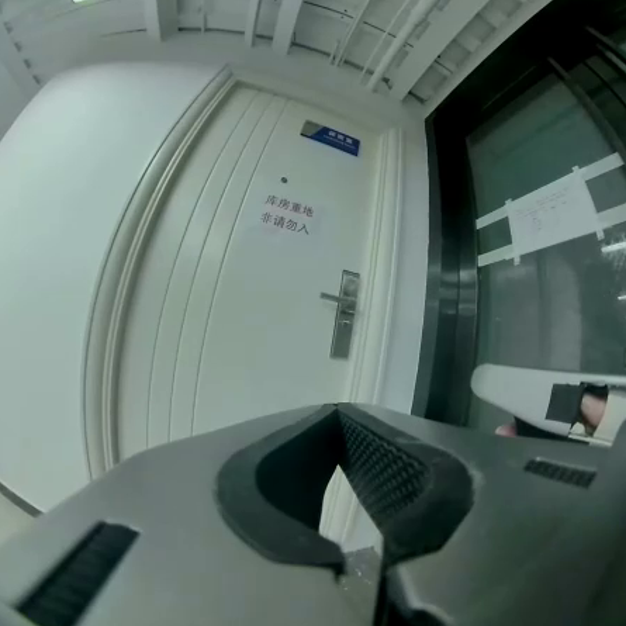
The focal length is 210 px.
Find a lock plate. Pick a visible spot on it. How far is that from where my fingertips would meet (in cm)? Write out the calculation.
Where the fingertips would meet: pixel (350, 398), depth ~ 11.0 cm
Lock plate: pixel (342, 315), depth ~ 80.2 cm
Forward = object depth - fingertip depth = 80.2 - 11.0 = 69.2 cm
Right of the fingertips ~ 1.6 cm
Down from the fingertips ~ 0.2 cm
Distance = sqrt(forward**2 + right**2 + down**2) = sqrt(69.2**2 + 1.6**2 + 0.2**2) = 69.2 cm
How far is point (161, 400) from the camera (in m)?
0.56
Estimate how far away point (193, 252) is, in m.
0.66
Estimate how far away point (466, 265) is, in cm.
86.5
